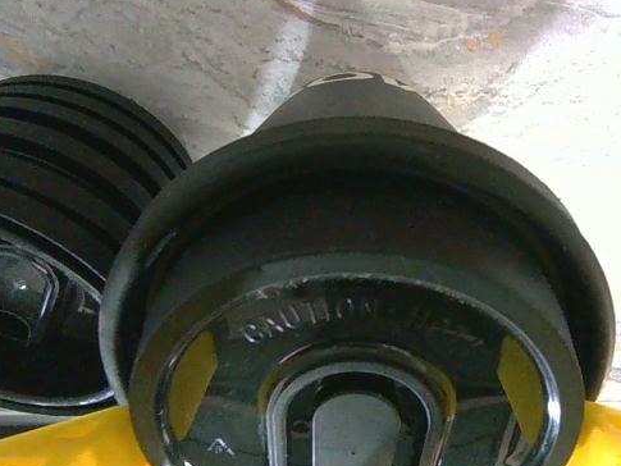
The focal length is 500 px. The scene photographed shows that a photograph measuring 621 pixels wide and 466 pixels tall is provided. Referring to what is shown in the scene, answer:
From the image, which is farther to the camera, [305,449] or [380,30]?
[380,30]

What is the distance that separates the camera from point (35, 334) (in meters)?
0.160

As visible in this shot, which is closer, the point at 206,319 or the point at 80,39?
the point at 206,319

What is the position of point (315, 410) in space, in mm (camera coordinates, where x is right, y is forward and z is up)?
(1, 73, -26)

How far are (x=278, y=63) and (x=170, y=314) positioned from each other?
12.3 centimetres

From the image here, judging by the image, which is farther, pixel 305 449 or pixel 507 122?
pixel 507 122

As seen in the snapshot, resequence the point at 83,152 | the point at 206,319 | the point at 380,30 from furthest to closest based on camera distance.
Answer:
the point at 380,30 > the point at 83,152 > the point at 206,319

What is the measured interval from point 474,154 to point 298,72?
11.6 cm

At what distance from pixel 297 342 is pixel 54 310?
11.3 centimetres

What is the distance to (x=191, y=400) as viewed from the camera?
7.7 centimetres

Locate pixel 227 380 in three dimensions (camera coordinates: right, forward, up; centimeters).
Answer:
(-1.2, 7.5, -2.2)

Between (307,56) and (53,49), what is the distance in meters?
0.086

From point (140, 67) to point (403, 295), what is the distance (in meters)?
0.145

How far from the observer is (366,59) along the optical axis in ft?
0.544

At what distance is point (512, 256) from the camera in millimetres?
66

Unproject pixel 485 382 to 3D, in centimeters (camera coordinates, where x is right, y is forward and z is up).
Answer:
(2.6, 7.1, -2.2)

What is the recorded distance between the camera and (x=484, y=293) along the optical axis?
0.061 m

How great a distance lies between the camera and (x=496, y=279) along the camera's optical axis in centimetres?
6.1

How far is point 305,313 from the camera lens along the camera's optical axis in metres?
0.067

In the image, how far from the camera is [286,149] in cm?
6.9

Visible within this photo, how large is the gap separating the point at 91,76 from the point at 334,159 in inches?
5.55

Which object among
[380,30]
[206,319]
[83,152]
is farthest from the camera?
[380,30]

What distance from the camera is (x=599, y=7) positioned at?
151 millimetres
